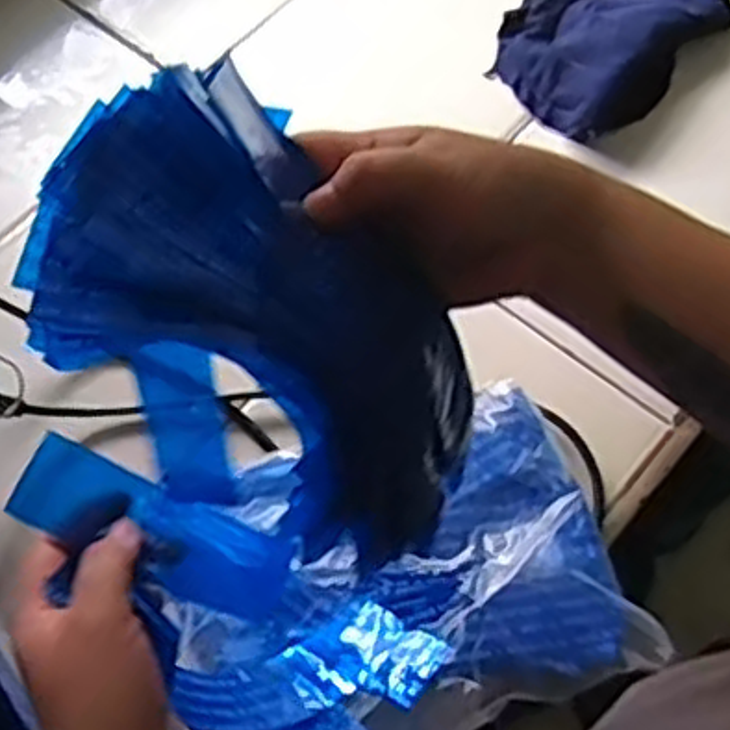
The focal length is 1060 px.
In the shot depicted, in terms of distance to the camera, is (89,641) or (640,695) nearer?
(89,641)

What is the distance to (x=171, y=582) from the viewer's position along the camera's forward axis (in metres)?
0.441

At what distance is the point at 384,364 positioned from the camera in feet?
1.305

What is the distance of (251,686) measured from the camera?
0.504 metres

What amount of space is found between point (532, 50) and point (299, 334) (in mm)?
441

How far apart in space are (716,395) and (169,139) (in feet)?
0.744

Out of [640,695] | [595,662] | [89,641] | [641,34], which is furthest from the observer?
[641,34]

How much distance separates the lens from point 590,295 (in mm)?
418

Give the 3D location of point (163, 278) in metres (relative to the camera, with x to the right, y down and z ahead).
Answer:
(-0.067, -0.029, 0.351)

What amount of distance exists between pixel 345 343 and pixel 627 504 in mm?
280

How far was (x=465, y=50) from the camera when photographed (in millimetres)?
896

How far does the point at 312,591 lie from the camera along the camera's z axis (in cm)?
53.1

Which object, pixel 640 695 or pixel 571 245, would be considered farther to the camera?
pixel 640 695

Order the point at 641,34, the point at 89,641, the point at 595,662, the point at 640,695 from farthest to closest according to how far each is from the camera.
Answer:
the point at 641,34 → the point at 595,662 → the point at 640,695 → the point at 89,641

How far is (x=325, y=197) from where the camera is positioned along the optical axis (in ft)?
1.293

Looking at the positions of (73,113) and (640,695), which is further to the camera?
(73,113)

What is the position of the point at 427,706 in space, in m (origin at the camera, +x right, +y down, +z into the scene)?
(0.029, 0.162, 0.502)

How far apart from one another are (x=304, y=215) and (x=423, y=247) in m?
0.052

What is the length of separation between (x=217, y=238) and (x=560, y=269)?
13.9 centimetres

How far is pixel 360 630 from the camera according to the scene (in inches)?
20.53

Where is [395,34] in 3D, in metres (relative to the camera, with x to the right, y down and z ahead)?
(0.026, -0.285, 0.912)

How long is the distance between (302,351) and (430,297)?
8.8 centimetres

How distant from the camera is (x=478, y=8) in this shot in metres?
0.874
